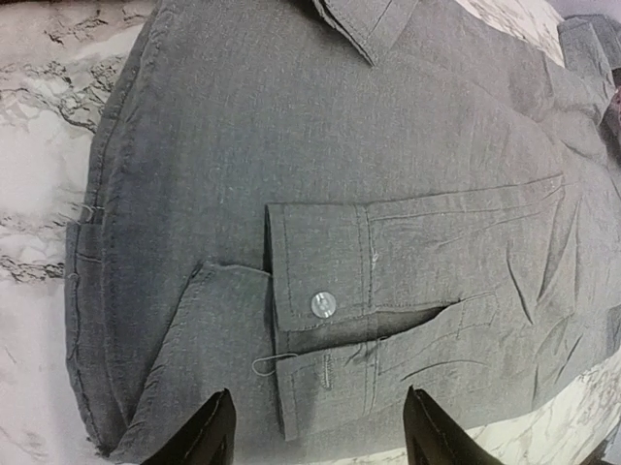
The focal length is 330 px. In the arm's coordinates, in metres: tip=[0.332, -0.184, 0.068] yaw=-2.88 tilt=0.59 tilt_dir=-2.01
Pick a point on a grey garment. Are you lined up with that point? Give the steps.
Grey garment: pixel (386, 155)
Spot straight below the gripper: (270, 353)
Error right in the image ≈ 0.069 m
Error up in the image ≈ 0.100 m
Image right, in the arm's axes = (cos(yaw), sin(yaw)) = (cos(-2.88), sin(-2.88)) = (-0.966, -0.259)
Image up, in the arm's axes = (-sin(yaw), cos(yaw)) = (0.259, -0.966)
Move = error right × image right + error up × image up = 0.069 × (-0.966, -0.259) + 0.100 × (0.259, -0.966) = (-0.041, -0.114) m
Target = tip + move = (0.332, -0.184) + (-0.041, -0.114) = (0.291, -0.298) m
Distance to move = √((-0.041)² + (-0.114)²) = 0.121 m
Lined up (within 0.02 m)? 0.121 ≥ 0.02, so no
